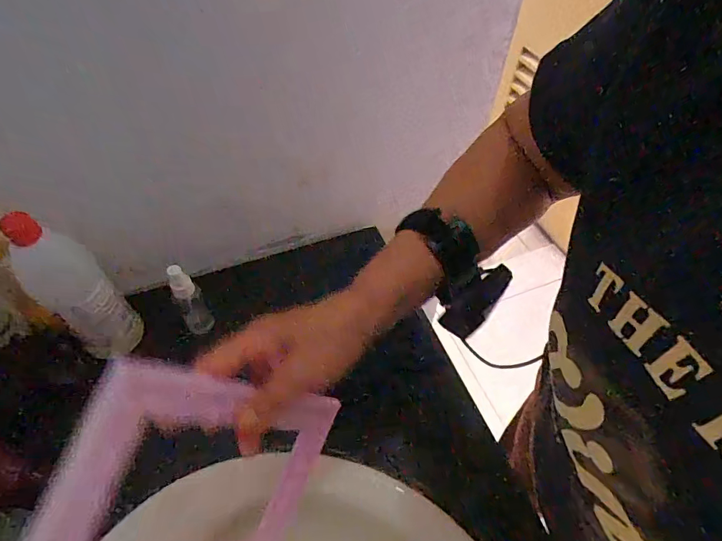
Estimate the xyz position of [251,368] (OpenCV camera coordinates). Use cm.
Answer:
(-7.6, 6.9, 30.8)

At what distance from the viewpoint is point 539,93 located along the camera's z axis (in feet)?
1.084

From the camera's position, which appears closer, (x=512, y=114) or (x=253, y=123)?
(x=512, y=114)

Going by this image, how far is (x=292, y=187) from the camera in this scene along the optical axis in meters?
0.562

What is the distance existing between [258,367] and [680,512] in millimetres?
242

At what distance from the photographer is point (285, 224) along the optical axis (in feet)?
1.976

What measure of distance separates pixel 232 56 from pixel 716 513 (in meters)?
0.407

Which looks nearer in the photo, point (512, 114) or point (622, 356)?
point (622, 356)

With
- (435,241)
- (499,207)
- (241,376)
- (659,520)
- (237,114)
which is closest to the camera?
(659,520)

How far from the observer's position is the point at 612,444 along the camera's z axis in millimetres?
199

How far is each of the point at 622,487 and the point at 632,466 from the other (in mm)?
16

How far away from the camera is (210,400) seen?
28.9 centimetres

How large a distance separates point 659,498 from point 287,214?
1.634 feet

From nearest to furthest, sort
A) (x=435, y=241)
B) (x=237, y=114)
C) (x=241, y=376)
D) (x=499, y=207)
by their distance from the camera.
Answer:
(x=241, y=376), (x=435, y=241), (x=499, y=207), (x=237, y=114)

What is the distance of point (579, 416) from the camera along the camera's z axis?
217 mm

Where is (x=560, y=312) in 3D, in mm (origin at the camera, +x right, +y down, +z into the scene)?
(105, 22, 232)

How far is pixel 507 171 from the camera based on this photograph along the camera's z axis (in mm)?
371

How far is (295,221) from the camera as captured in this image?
60.5 cm

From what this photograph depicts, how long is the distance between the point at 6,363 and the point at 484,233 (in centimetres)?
45.0

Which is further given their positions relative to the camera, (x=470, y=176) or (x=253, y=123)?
(x=253, y=123)

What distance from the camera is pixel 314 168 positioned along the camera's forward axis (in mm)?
549

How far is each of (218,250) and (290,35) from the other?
12.40 inches

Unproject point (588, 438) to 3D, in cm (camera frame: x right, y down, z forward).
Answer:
(11.1, 8.2, 21.4)
